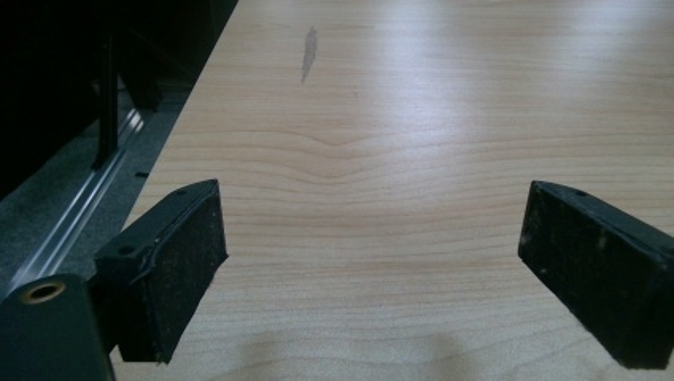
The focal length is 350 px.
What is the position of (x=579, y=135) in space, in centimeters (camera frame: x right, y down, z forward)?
(15.2, -3.5, 21.5)

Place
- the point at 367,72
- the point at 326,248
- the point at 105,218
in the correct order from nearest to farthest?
1. the point at 326,248
2. the point at 367,72
3. the point at 105,218

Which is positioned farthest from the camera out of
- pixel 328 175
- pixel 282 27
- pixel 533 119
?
pixel 282 27

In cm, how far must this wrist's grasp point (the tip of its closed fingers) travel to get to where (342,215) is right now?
5.8

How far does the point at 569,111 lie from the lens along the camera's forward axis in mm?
232

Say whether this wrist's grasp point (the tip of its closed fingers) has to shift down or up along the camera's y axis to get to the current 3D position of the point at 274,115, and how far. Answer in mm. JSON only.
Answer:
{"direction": "up", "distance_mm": 58}

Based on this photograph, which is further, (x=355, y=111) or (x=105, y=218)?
(x=105, y=218)

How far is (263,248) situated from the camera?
158 millimetres

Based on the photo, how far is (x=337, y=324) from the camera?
0.438ft

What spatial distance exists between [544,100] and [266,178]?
201 mm

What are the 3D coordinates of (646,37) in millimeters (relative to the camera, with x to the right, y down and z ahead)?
(284, -141, 315)

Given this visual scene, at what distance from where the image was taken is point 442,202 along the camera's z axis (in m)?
0.18

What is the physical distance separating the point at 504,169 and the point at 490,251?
0.198ft

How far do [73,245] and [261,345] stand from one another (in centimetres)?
122.0

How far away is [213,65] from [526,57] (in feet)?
0.85

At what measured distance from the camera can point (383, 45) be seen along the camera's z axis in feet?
1.00

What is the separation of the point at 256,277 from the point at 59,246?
1213mm

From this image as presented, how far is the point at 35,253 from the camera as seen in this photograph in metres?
1.00

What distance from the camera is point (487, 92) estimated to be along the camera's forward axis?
25.0cm

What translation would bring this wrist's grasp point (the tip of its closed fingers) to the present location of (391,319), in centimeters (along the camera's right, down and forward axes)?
(1.2, 4.3, 2.1)

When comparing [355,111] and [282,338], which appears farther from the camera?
[355,111]

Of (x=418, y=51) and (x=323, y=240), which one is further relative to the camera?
(x=418, y=51)

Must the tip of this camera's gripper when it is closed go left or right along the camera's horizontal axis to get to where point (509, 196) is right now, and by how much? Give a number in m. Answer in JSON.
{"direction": "right", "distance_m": 0.080}

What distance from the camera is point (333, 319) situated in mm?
135

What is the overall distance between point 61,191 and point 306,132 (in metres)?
1.26

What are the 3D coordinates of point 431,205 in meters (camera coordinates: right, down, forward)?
(0.048, 0.008, 0.176)

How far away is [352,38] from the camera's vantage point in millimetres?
314
